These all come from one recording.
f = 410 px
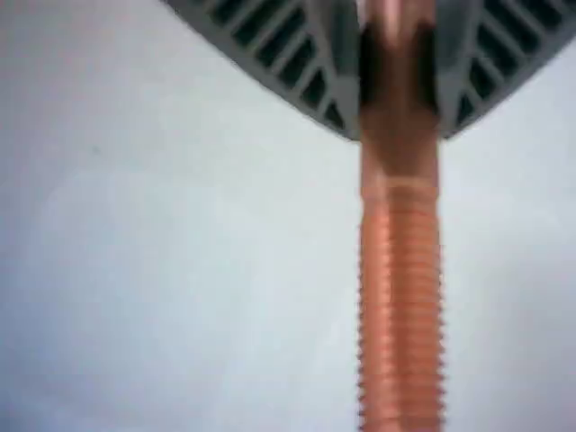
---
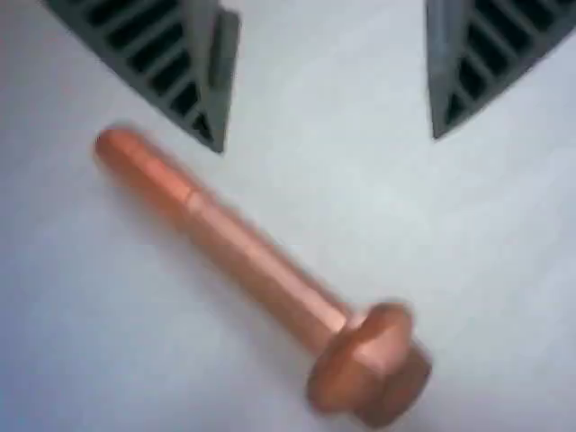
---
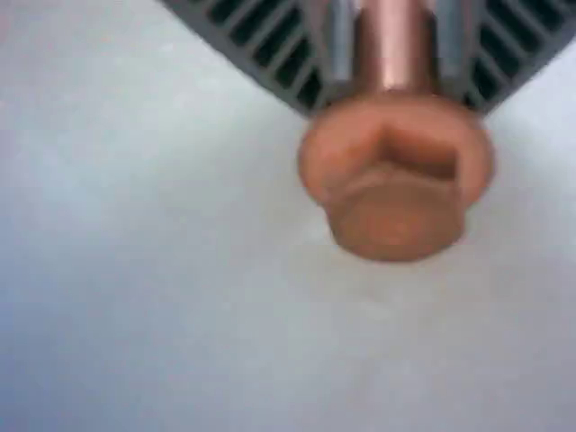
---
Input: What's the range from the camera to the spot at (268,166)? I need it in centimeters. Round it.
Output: From the viewpoint of this photo, the spot at (268,166) is 10 centimetres away.
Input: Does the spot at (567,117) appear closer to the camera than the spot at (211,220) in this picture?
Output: yes
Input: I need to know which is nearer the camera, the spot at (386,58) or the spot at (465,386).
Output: When the spot at (386,58) and the spot at (465,386) are compared by distance to the camera, the closer is the spot at (386,58).
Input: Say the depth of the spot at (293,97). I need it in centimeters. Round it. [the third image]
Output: From the look of it, the spot at (293,97) is 7 centimetres from the camera.
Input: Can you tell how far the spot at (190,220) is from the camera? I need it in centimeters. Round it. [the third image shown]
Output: The camera sees the spot at (190,220) at a depth of 12 centimetres.
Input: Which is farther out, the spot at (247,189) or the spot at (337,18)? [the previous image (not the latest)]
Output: Of the spot at (247,189) and the spot at (337,18), the more remote from the camera is the spot at (247,189).
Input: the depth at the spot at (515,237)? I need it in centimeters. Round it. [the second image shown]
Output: The spot at (515,237) appears at a camera distance of 15 centimetres.
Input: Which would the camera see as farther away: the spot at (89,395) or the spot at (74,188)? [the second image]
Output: Seen from the camera, of the spot at (89,395) and the spot at (74,188) the further one is the spot at (89,395).
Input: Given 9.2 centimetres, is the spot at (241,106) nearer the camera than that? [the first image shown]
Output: no
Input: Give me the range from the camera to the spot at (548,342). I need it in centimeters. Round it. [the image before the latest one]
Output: The distance between the lens and the spot at (548,342) is 18 centimetres.
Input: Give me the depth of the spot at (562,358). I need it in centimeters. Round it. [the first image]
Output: The range from the camera to the spot at (562,358) is 21 centimetres.
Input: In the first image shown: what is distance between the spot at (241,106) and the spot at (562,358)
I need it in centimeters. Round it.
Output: Straight-line distance, the spot at (241,106) to the spot at (562,358): 20 centimetres.
